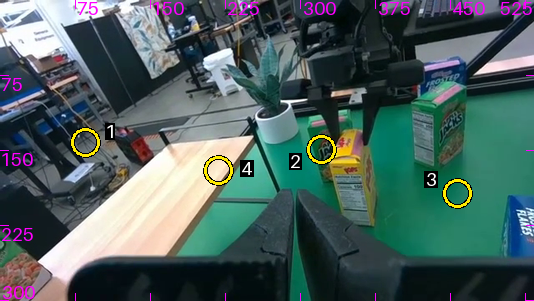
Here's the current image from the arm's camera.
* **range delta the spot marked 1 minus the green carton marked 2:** 121 in
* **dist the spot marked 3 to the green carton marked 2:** 8 in
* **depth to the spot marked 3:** 16 in
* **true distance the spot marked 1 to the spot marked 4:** 155 in
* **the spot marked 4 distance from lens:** 15 in
